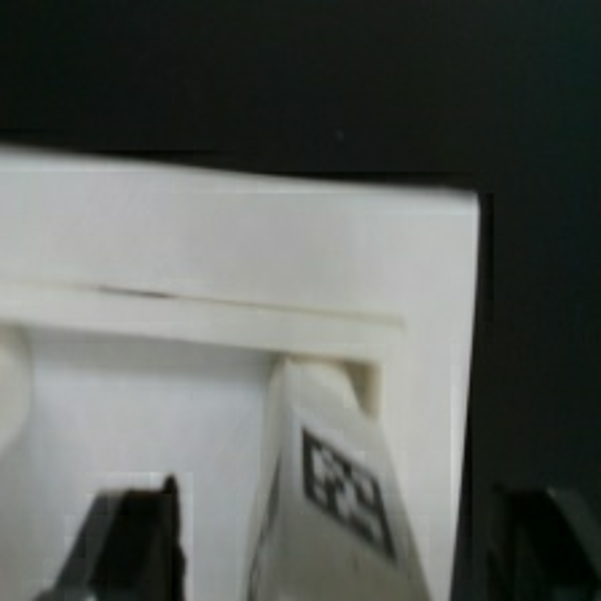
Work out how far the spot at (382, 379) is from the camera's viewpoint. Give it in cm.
Roughly 12.6 centimeters.
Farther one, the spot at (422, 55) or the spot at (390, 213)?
Farther: the spot at (422, 55)
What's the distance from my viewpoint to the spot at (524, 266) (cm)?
Estimated at 15.5 centimeters.
